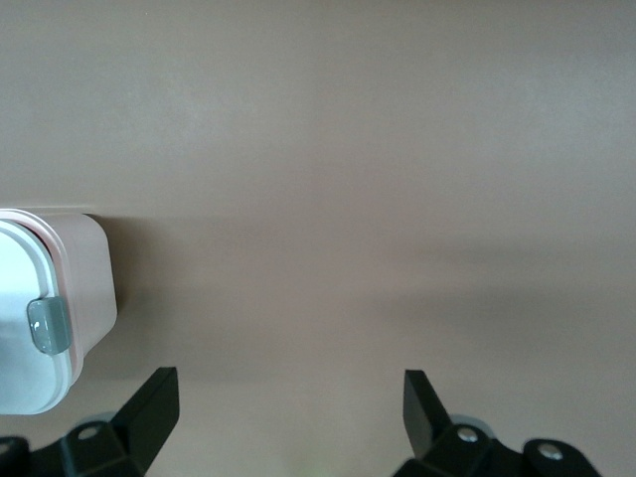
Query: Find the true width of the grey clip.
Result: 0.043 m
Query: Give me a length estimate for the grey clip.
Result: 0.068 m
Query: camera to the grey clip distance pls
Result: 0.436 m
